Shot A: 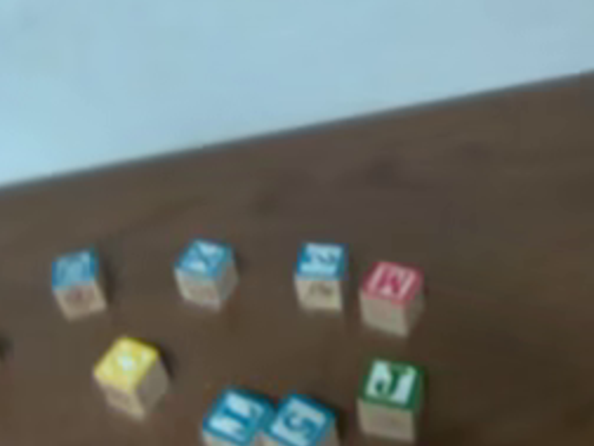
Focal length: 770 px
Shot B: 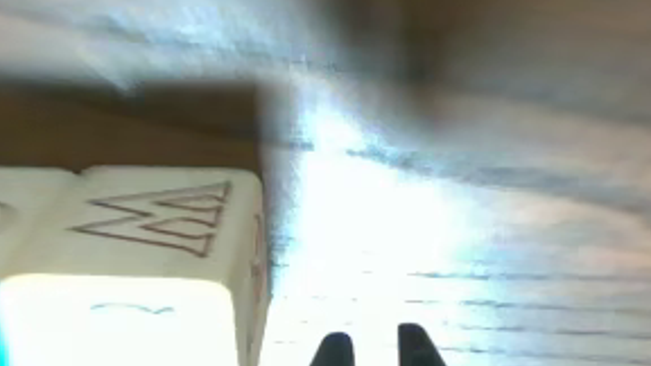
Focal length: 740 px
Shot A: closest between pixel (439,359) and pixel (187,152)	pixel (439,359)
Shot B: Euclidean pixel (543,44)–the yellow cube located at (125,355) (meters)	0.074
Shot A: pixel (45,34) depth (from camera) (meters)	0.584
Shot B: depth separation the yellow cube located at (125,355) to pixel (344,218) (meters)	0.024
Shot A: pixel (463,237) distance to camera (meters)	0.542
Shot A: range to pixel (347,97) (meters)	0.659
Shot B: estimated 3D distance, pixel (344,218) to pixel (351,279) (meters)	0.013
